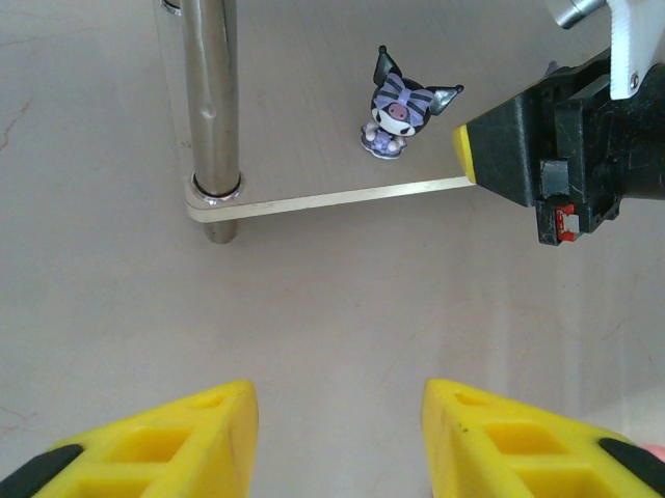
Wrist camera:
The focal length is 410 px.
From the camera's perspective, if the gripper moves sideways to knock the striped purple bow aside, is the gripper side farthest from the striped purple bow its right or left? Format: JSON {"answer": "left"}
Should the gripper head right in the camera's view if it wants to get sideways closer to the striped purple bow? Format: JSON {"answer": "yes"}
